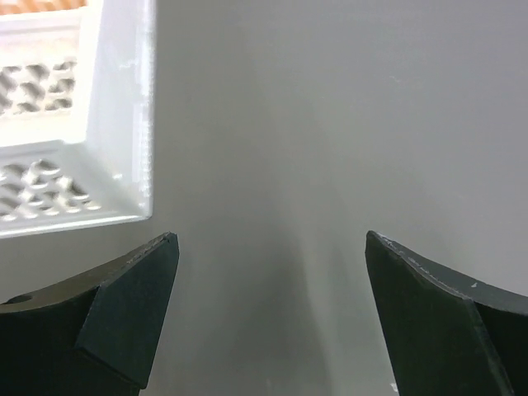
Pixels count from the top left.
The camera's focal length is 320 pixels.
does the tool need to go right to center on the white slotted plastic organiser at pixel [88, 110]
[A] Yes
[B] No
B
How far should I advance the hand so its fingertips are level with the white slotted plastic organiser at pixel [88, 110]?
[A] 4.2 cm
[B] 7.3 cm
A
